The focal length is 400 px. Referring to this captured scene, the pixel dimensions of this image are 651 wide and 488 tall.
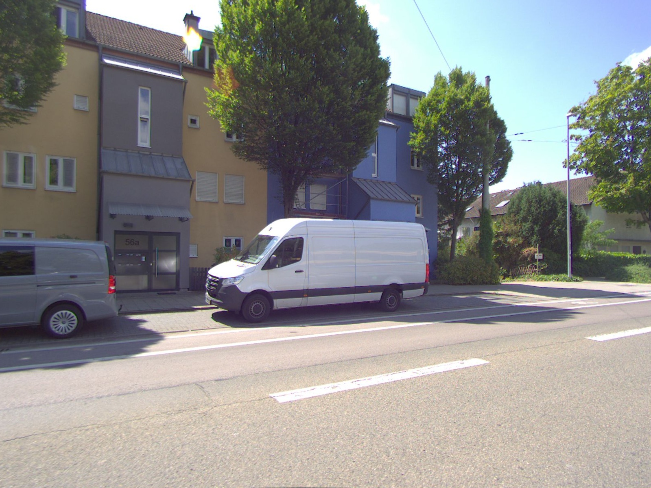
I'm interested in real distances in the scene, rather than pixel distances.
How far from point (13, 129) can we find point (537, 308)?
18141mm

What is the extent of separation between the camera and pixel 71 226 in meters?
14.7

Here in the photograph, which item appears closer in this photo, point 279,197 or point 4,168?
point 4,168

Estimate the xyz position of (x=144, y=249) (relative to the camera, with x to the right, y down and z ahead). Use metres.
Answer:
(-6.35, 0.19, 13.73)

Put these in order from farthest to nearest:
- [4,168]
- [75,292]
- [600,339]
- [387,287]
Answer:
[4,168], [387,287], [75,292], [600,339]

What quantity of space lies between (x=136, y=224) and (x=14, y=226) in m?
4.52

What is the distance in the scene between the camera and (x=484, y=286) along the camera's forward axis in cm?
1854

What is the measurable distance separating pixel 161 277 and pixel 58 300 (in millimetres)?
6144

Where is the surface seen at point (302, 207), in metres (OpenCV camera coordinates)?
(-1.20, -1.77, 20.03)

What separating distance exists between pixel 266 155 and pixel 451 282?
1102 centimetres

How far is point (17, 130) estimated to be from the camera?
1378cm

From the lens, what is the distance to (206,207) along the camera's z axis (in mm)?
17397

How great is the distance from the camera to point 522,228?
29.2 metres

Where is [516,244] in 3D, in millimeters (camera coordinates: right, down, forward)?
(13710, 26, 29624)

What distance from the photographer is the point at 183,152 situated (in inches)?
666

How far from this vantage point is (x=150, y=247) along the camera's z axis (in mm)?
13816

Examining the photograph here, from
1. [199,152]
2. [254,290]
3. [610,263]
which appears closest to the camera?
[254,290]

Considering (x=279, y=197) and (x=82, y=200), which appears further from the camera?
(x=279, y=197)

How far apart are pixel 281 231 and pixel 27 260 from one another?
550 cm

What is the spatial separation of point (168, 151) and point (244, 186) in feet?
12.5

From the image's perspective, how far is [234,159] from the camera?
18.1 metres

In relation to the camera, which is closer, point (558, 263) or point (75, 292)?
point (75, 292)

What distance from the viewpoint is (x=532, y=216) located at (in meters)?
28.8
